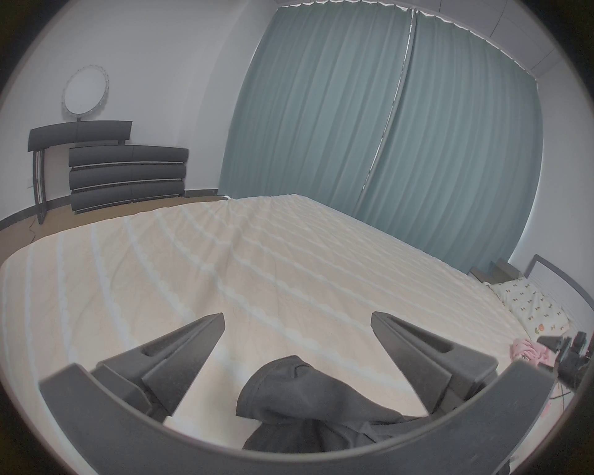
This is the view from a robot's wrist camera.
Work out whether the spot at pixel 430,254 or the spot at pixel 162,245 is the more distant one.
The spot at pixel 430,254 sits farther back.
For the spot at pixel 367,129 and the spot at pixel 403,280, how much farther from the camera is the first? Round it.
It's 69 cm deeper.
The spot at pixel 208,172 is how far from the camera? Round it.
Maybe 177 cm.
Estimate the camera's range to the spot at pixel 223,364. Round it.
Close to 13 cm.
I want to know how far the spot at pixel 377,196 is from the camera. Round it.
Its depth is about 123 cm.
Compute the norm of the vector from the spot at pixel 208,172 to the spot at pixel 223,364. Round it.
I get 215 cm.
Measure the straight-line distance from the spot at pixel 377,196 to the spot at pixel 162,245. Round it.
Approximately 140 cm.
How far is the spot at pixel 367,129 located from the spot at pixel 430,254? Round it.
I get 119 cm.
